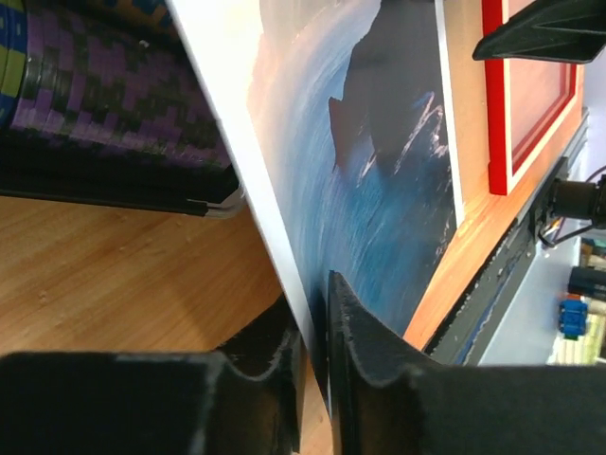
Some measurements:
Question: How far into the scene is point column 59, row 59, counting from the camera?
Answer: Close to 4.2 in.

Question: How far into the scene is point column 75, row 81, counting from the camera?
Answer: Close to 4.3 in.

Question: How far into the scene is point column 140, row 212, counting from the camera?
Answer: Close to 6.9 in.

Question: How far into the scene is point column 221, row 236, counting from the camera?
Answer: Close to 8.1 in.

